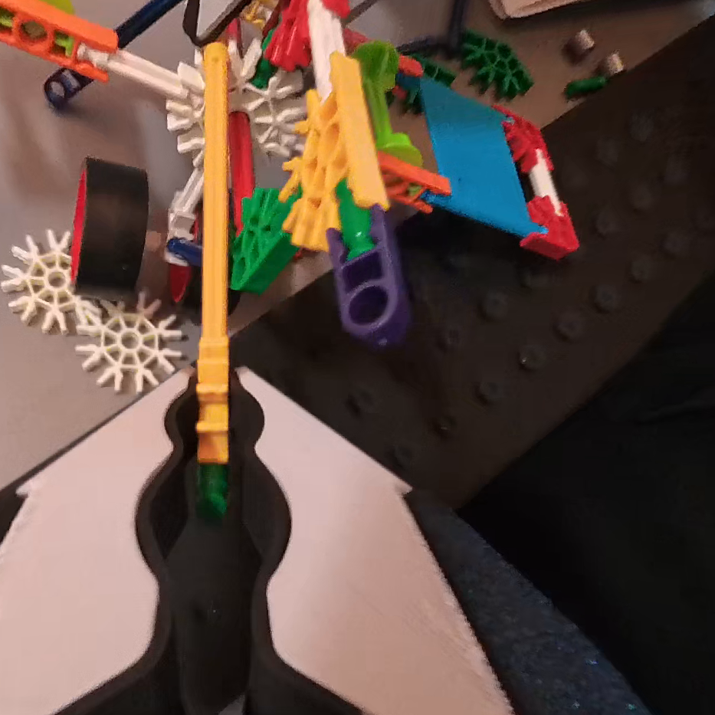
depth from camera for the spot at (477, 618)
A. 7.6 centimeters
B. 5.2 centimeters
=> A
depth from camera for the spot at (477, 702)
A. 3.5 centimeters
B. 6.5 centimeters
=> B
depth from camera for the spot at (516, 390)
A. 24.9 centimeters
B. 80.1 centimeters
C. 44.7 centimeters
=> A
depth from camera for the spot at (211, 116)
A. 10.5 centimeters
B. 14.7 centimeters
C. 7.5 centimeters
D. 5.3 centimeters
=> B
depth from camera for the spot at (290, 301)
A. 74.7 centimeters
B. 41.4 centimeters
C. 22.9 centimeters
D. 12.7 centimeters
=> C
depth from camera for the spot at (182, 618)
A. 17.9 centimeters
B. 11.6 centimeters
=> A
